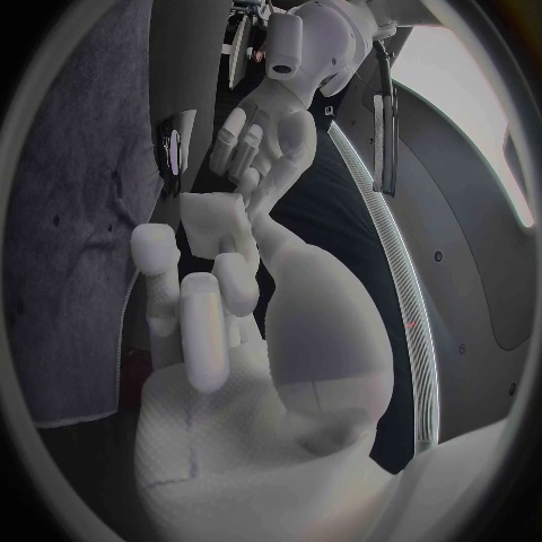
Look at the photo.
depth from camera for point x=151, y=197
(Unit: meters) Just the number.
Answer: 0.205
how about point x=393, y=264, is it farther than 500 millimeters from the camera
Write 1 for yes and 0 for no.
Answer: 1
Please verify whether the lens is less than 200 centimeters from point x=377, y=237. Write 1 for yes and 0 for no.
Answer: 1
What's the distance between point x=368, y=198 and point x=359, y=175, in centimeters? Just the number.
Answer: 28.9
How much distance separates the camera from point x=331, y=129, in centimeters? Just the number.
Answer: 187.6
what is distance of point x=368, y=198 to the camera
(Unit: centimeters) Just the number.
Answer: 132.3
